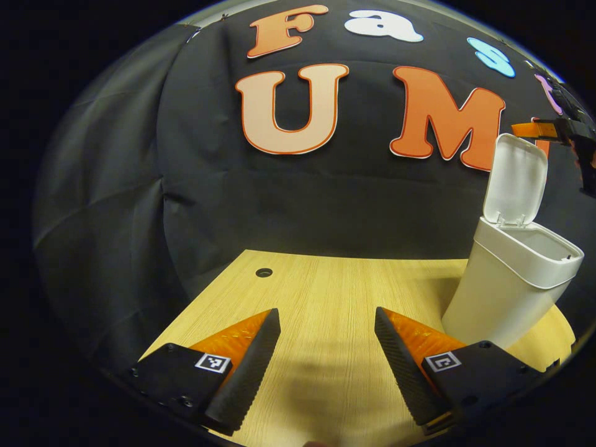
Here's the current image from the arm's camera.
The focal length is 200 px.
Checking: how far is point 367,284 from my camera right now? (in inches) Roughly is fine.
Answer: Somewhere near 19 inches.
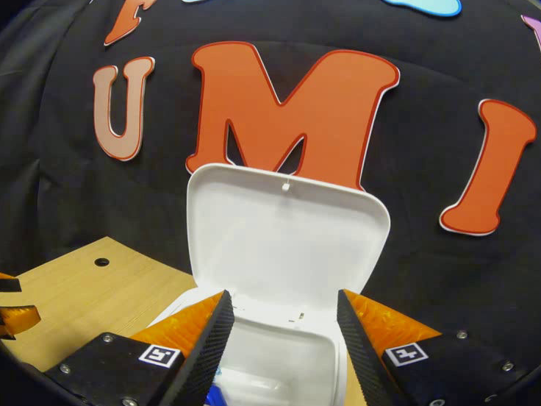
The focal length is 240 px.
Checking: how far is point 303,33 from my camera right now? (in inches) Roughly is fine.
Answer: Somewhere near 11 inches.
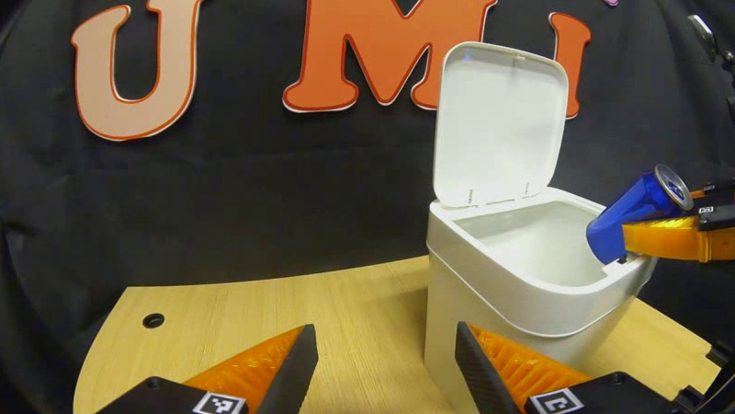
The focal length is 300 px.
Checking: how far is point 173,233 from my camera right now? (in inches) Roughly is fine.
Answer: Somewhere near 16 inches.
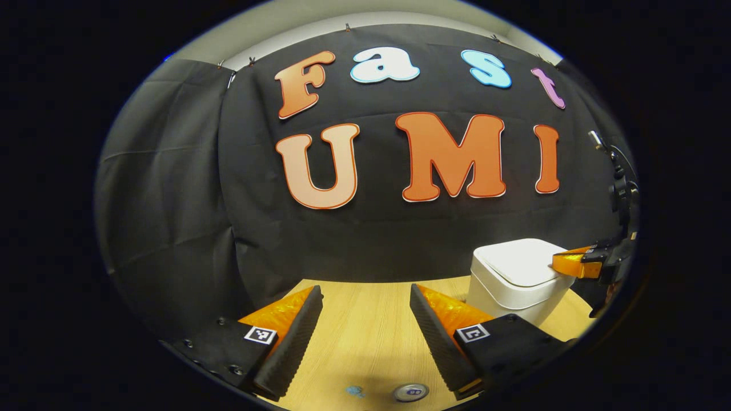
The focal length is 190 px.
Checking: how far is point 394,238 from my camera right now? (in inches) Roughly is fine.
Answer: Somewhere near 23 inches.
